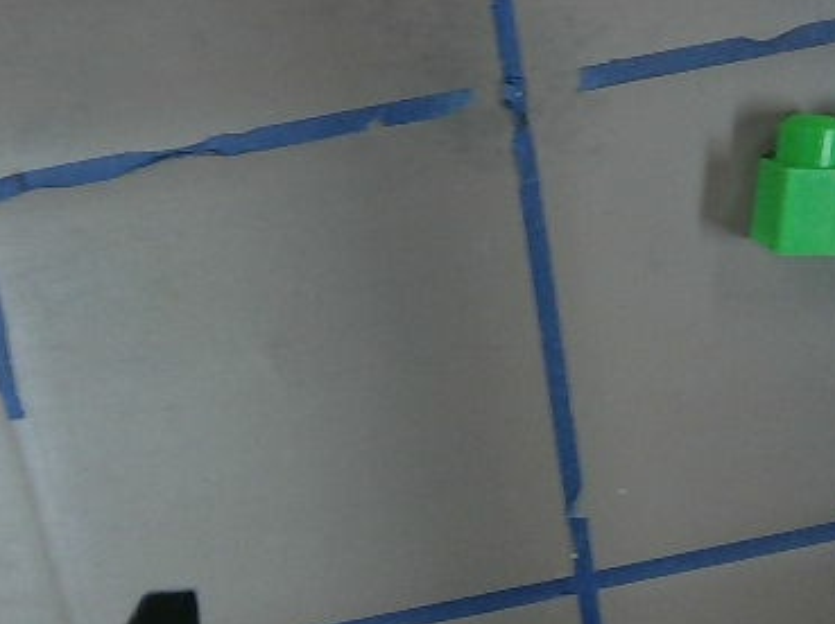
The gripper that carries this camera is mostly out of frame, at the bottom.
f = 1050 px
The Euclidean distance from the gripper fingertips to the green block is 31.7 centimetres.
